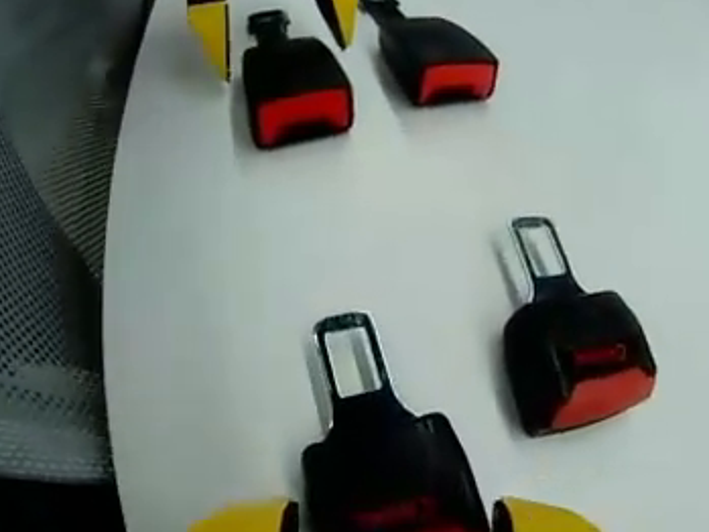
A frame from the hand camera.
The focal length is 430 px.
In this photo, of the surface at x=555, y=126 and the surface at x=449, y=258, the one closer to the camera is the surface at x=449, y=258.
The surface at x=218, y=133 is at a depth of 22.6 centimetres.
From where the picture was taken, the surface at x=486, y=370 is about 15.7 centimetres away.
